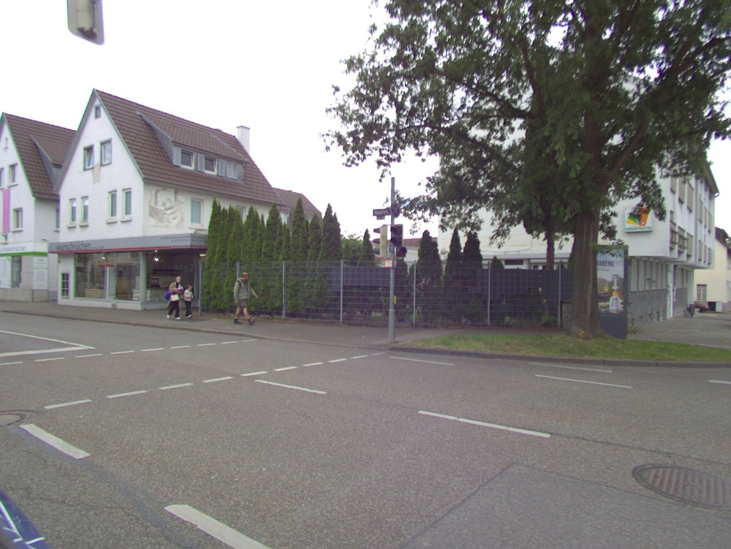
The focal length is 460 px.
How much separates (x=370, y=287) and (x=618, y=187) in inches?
313

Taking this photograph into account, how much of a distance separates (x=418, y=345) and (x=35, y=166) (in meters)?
31.9

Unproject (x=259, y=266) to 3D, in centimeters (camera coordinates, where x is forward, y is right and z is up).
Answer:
(1757, -409, 31)

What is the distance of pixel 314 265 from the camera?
1629 cm

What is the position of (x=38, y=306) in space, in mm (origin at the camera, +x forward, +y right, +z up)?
(27054, -19531, -1884)

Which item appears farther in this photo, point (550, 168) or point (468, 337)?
point (468, 337)

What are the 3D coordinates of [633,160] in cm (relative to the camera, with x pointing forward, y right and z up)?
(1149, 670, 276)

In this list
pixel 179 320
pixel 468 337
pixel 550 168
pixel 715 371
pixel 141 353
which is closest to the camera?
pixel 715 371

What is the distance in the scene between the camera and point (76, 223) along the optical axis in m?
25.9

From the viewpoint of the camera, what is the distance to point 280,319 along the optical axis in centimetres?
1683

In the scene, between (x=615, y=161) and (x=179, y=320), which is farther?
(x=179, y=320)

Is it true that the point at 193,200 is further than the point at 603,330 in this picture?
Yes

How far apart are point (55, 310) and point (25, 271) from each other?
27.6 ft

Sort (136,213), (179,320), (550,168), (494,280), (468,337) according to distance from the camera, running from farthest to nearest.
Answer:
(136,213), (179,320), (494,280), (468,337), (550,168)

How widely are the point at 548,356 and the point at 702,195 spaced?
33.7 m

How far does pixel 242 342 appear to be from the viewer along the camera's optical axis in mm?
12395

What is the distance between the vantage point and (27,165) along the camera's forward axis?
3008cm

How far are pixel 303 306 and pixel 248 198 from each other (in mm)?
12947

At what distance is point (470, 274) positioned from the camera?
15377 millimetres

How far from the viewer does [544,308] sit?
15651 millimetres

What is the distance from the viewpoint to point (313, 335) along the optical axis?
13.4m

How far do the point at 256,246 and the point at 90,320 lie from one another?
7820 mm

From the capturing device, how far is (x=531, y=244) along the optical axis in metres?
23.4
